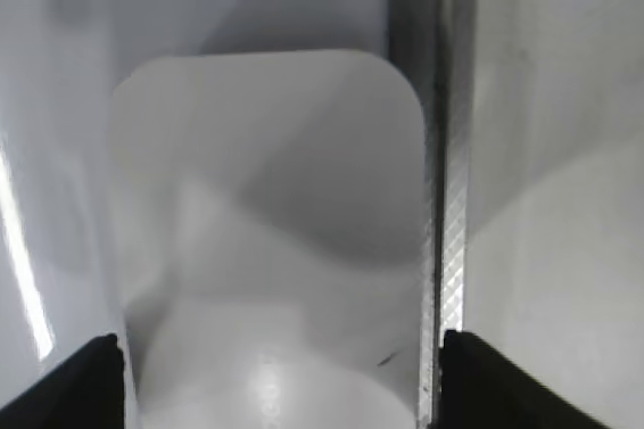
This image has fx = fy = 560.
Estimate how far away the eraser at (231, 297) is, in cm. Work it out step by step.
True size ~ 6.0 cm
Edges: (122, 297), (421, 297)
Apparent size = 421 - 122 = 299 px
Depth = focal length * true size / apparent size = 560 * 6.0 / 299 = 11.2 cm
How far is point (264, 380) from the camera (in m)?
0.12
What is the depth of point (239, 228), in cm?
10.7
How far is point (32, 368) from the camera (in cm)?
16.2
